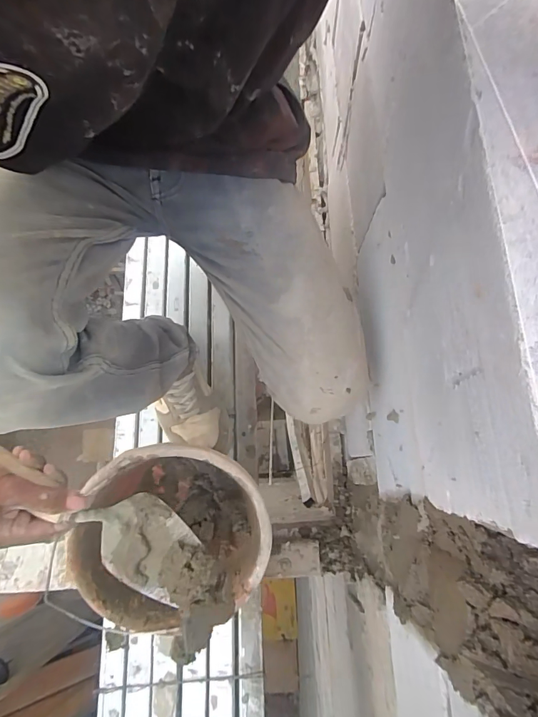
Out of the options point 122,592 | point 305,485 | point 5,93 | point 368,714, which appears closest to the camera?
point 5,93

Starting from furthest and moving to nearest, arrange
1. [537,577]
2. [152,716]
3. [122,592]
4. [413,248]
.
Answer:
[152,716]
[122,592]
[413,248]
[537,577]

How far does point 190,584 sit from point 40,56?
1.349 ft

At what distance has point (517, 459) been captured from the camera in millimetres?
219

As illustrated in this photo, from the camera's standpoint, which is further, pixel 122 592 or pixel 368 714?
pixel 368 714

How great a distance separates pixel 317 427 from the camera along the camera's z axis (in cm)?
127.3

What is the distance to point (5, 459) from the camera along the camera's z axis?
39.1 centimetres

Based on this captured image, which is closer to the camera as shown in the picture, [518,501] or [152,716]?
[518,501]

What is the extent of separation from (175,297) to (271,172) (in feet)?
1.194

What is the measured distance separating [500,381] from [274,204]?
0.321 m

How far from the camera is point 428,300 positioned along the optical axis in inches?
13.33

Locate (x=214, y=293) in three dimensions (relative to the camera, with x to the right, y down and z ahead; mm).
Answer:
(-105, -124, 776)

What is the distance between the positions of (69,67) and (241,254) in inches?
9.62

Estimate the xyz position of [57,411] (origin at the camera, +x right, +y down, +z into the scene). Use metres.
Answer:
(-0.174, 0.044, 0.332)

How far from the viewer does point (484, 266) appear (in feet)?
0.803

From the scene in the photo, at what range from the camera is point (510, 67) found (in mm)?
254

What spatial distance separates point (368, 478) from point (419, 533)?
0.215m

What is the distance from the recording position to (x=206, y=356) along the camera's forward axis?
740 mm

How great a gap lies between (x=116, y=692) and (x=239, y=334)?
1.933ft

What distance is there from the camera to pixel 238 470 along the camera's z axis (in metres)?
0.493

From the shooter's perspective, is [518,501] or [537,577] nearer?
[518,501]

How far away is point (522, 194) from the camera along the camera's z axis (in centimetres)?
23.0

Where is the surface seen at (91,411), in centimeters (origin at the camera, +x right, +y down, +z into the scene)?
(-17.0, 5.1, 38.6)
